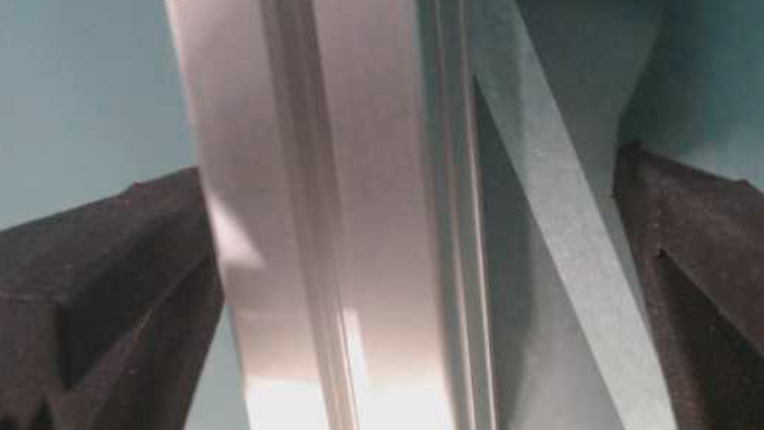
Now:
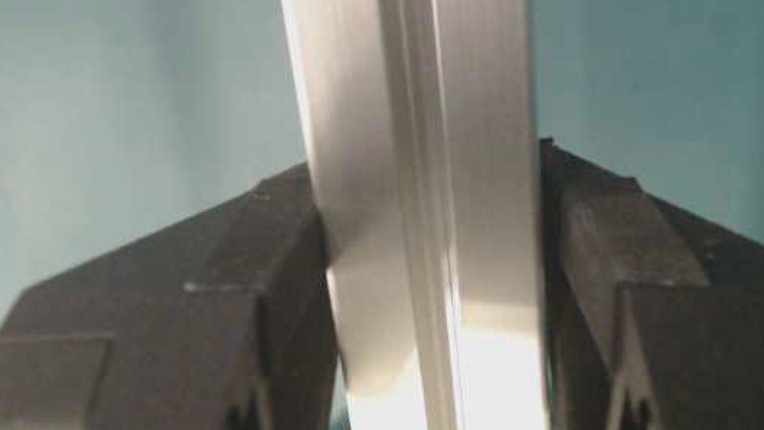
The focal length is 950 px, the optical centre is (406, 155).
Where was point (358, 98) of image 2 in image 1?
moved
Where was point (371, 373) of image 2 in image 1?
moved
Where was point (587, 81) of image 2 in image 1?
out of view
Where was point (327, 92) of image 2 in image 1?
moved
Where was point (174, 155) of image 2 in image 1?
out of view
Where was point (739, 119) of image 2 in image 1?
out of view
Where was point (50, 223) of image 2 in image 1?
out of view
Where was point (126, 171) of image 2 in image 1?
out of view
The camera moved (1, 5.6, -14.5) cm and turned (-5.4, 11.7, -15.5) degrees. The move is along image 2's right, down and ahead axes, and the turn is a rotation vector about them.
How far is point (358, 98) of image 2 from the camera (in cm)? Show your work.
In image 1: it moved, so can't triangulate
Estimated depth ≈ 11.6 cm
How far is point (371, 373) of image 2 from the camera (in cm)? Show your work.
In image 1: it moved, so can't triangulate
Estimated depth ≈ 13.0 cm
